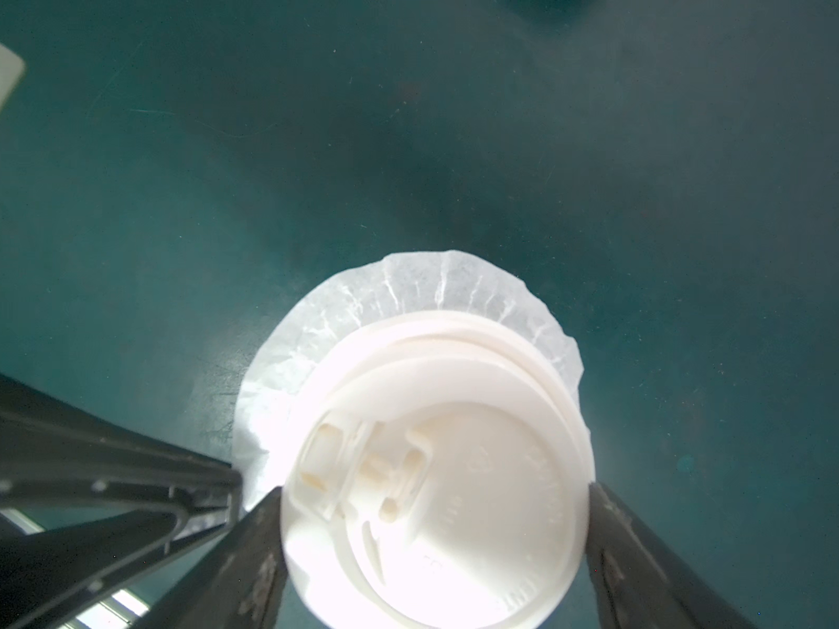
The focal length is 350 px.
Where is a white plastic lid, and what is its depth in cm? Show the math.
Position in the image: (437, 503)
Opposite edges: (293, 470), (593, 470)
Span in pixels = 593 - 293 = 300 px
Physical span ≈ 8.2 cm
Distance = focal length · physical span / span in pixels = 350 · 8.2 / 300 = 9.6 cm
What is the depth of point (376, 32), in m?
0.27
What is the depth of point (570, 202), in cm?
27.6
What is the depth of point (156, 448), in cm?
10.0
